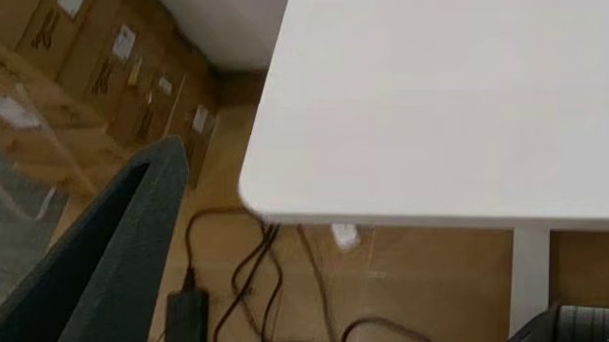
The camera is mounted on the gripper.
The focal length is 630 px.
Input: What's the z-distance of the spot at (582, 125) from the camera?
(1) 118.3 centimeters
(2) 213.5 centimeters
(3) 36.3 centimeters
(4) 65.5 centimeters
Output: 3
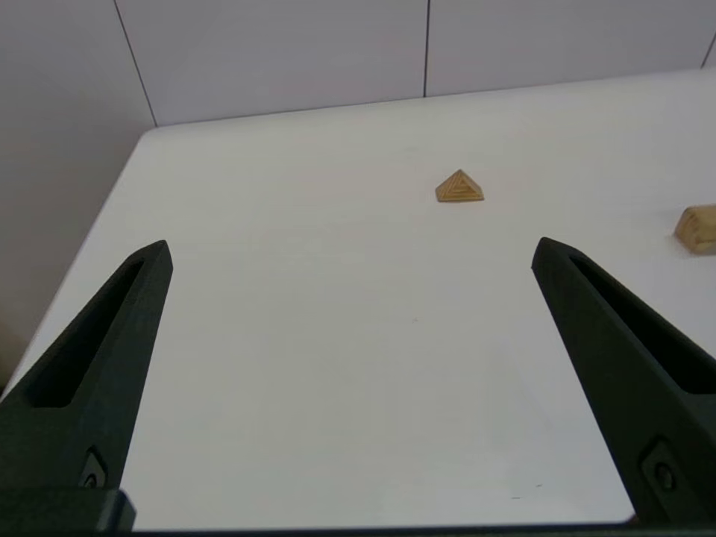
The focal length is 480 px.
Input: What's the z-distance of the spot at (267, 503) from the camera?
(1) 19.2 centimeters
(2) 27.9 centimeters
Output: 2
